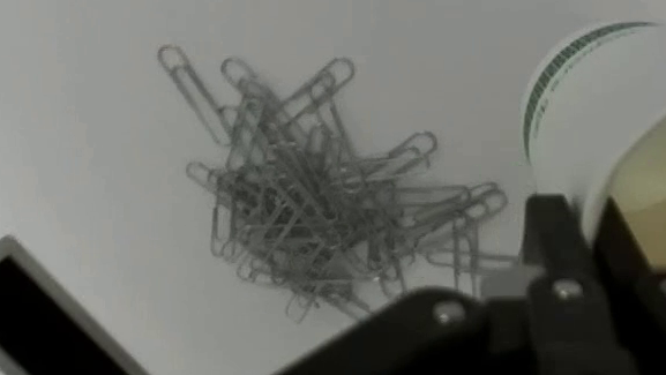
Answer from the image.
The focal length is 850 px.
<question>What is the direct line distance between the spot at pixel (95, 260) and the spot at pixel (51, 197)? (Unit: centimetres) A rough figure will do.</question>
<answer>It comes to 4 centimetres.</answer>
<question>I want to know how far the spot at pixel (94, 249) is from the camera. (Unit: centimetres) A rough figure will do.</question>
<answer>41 centimetres from the camera.</answer>
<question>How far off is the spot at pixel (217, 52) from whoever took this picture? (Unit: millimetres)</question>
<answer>It's 335 millimetres away.</answer>
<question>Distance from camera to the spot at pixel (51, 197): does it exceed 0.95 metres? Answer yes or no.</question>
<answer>No.</answer>
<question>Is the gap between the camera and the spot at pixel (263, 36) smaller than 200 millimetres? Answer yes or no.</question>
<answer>No.</answer>
